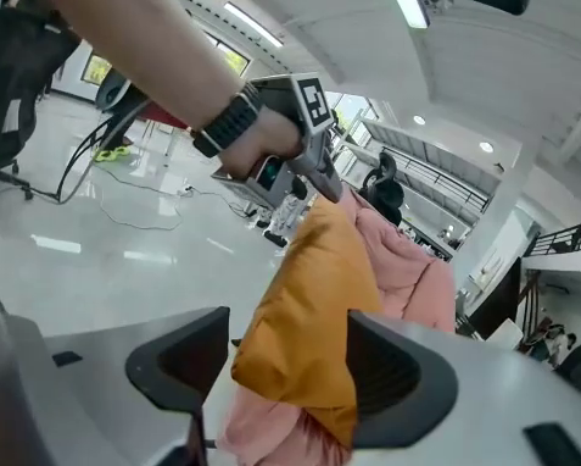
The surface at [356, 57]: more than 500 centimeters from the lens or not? No
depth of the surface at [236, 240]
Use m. 1.640 meters
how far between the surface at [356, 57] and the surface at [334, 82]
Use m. 0.859 meters
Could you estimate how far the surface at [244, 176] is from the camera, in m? 0.179 meters
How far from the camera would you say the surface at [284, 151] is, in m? 0.181 meters
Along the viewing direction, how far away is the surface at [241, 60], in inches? 134.7 inches
